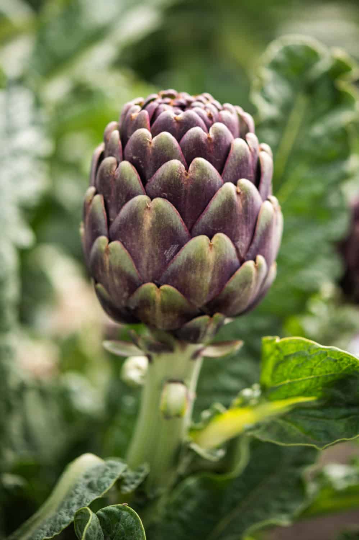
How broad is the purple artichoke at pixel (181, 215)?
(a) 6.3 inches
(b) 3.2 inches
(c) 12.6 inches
(b) 3.2 inches
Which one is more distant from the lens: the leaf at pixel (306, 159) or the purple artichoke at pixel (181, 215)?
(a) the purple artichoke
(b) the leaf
(b) the leaf
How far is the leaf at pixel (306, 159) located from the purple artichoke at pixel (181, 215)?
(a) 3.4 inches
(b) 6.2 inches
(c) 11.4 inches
(b) 6.2 inches
